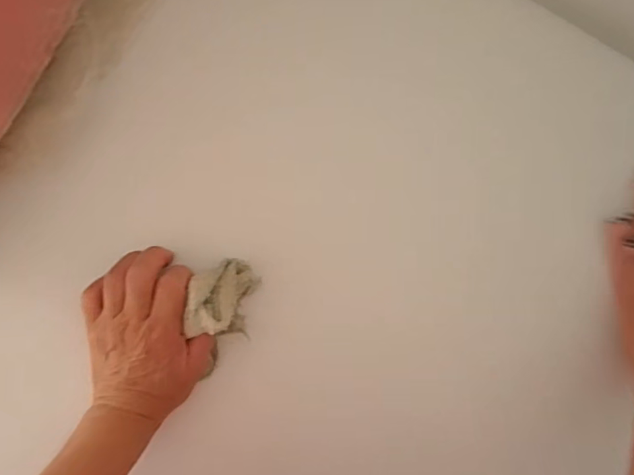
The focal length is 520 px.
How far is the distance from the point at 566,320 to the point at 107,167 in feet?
1.438

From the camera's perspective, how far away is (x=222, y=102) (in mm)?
506

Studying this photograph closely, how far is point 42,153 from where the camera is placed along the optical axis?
41.6cm

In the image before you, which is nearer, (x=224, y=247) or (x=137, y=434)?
(x=137, y=434)

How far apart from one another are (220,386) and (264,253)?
5.67 inches

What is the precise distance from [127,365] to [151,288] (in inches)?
2.39

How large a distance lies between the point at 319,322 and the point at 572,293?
248 mm

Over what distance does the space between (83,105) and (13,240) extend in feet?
0.436

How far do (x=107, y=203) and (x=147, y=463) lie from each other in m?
0.246

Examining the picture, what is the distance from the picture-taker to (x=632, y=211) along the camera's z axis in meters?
0.481

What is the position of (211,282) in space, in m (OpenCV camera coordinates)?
(-0.082, 0.035, 0.403)

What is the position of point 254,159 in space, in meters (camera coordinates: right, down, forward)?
(-0.064, -0.081, 0.532)

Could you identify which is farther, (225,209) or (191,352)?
(225,209)

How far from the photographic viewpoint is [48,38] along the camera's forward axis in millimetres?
365

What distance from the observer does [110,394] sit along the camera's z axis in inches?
15.47

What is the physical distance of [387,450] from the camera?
0.509 meters

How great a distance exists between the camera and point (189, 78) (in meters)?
0.484

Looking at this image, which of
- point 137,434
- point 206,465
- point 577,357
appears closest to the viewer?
point 137,434

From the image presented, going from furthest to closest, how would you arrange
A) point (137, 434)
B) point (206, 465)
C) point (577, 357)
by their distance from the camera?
point (206, 465)
point (577, 357)
point (137, 434)

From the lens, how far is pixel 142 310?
38.8cm

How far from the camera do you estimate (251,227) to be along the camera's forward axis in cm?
54.5

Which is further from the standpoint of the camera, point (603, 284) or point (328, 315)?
point (328, 315)

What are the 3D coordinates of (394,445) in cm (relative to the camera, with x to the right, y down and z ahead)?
(7.6, 20.4, 50.8)
